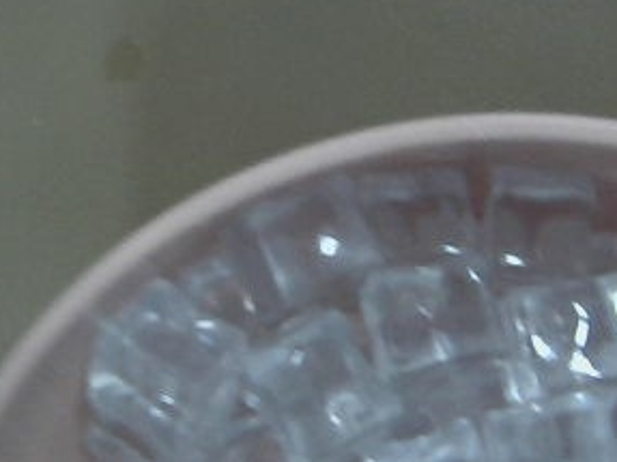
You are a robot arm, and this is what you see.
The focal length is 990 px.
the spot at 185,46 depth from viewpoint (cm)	24.4
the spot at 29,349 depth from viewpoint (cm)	15.9
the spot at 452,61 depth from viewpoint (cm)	24.5
